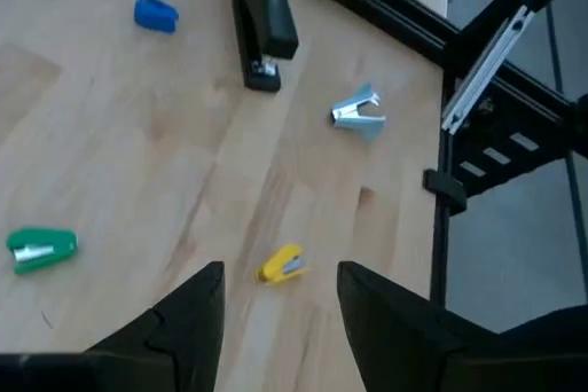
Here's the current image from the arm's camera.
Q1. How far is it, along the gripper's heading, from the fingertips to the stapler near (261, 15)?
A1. around 0.275 m

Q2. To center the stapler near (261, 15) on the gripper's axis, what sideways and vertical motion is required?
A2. 0.003 m right; 0.106 m up

